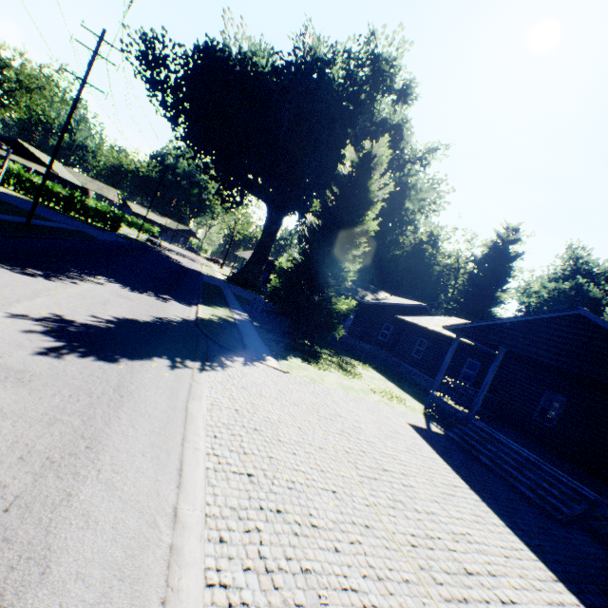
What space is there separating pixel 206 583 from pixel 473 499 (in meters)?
7.62

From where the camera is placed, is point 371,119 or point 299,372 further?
point 371,119

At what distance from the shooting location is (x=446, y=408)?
49.5ft

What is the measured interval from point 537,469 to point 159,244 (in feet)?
183

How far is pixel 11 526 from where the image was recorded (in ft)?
9.42

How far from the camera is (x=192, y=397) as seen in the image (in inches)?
265

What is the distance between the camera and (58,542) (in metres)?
2.90

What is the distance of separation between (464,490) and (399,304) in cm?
2106

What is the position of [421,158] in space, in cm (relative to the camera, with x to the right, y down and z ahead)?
(1895, -2355, 4909)

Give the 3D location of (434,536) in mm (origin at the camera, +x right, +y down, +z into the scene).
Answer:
(2425, 4313, 5645)

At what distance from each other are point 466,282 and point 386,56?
112 feet

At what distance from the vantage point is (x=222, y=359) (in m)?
10.0

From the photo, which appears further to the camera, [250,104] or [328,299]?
[250,104]

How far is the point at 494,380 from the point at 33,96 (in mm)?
111625

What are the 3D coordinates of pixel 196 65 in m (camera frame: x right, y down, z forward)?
(-12.00, -26.60, 33.84)

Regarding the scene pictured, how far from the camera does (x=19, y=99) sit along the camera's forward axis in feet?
215

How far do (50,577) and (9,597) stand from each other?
0.88 ft

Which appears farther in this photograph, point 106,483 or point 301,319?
point 301,319

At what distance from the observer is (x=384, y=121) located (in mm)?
43781

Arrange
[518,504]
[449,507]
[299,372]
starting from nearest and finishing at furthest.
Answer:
[449,507]
[518,504]
[299,372]

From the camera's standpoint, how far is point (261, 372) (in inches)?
406

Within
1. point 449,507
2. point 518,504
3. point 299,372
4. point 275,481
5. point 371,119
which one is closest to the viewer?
point 275,481

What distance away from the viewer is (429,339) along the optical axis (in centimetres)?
2423
